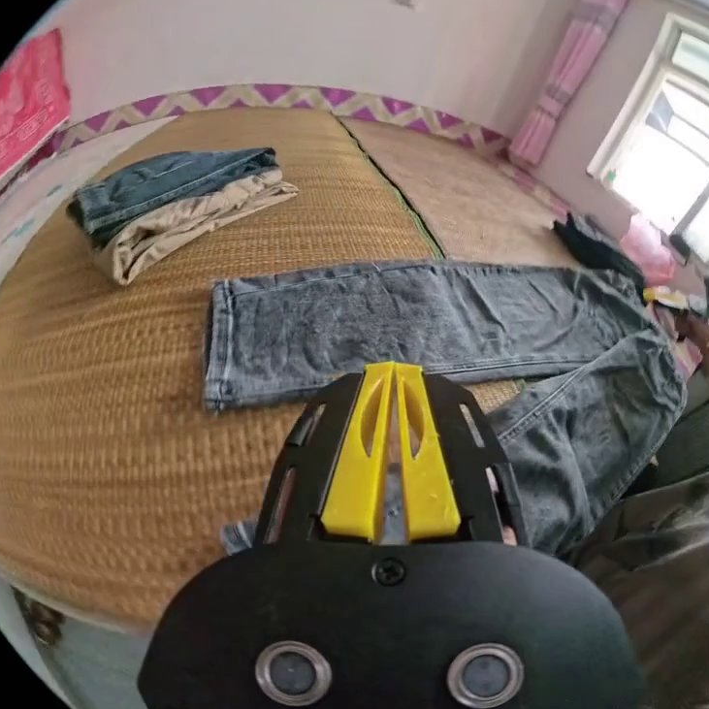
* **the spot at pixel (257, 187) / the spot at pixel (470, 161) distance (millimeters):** 1623
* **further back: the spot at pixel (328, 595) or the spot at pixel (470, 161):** spot at pixel (470, 161)
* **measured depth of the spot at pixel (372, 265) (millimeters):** 467
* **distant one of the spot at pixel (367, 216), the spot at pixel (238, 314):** spot at pixel (367, 216)
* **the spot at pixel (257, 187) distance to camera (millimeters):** 527
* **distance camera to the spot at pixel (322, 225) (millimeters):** 531
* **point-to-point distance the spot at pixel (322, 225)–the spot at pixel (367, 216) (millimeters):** 118
